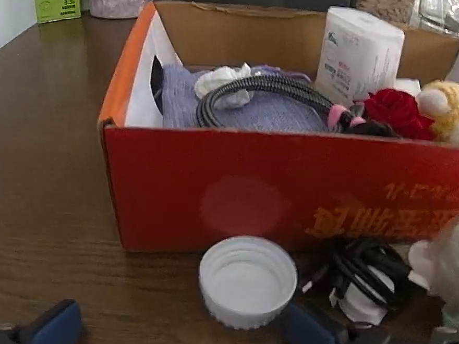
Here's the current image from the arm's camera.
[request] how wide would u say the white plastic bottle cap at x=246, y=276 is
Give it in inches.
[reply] 1.6in
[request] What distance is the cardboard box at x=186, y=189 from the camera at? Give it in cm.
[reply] 15.7cm
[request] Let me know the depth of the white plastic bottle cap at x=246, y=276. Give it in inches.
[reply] 6.3in
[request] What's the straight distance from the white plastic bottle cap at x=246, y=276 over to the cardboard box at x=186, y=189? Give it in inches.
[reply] 1.7in
